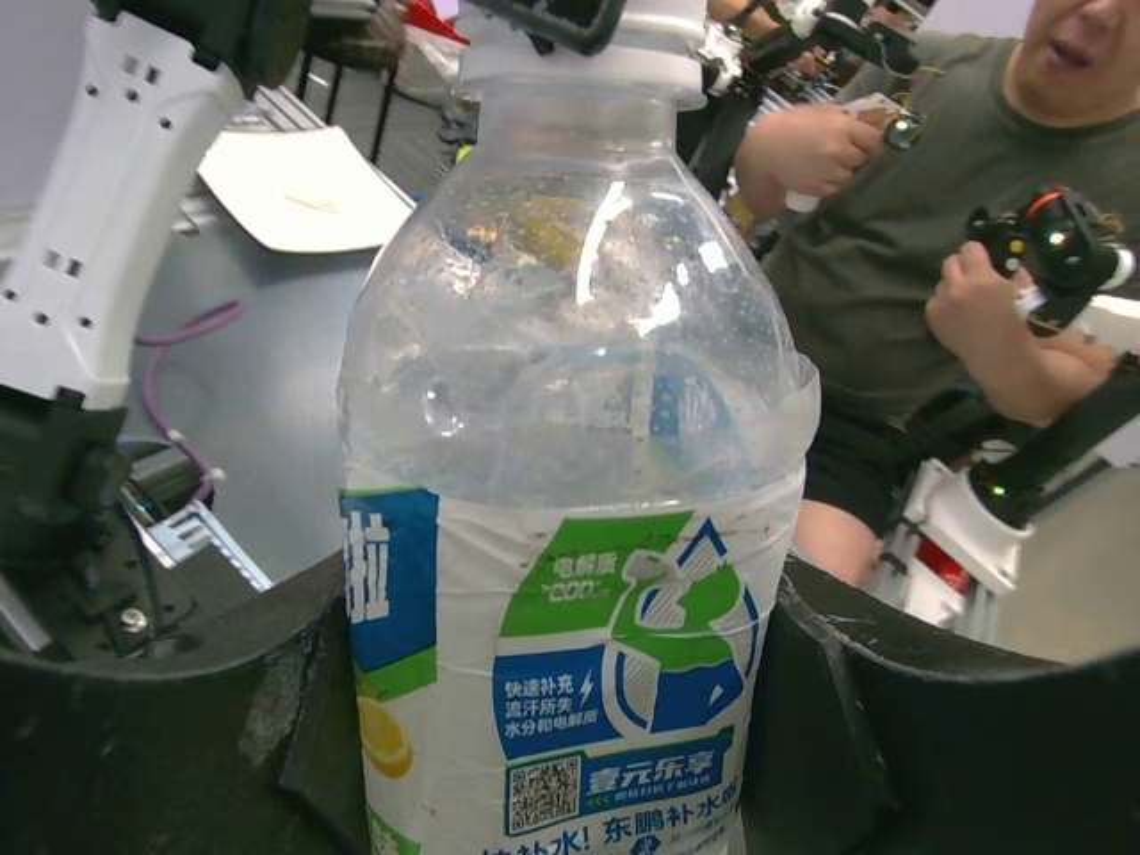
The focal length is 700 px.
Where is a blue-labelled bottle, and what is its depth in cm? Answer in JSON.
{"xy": [570, 537], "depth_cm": 8.4}
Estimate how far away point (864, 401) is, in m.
0.998
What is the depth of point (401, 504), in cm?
8.3
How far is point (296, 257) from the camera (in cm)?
73.0
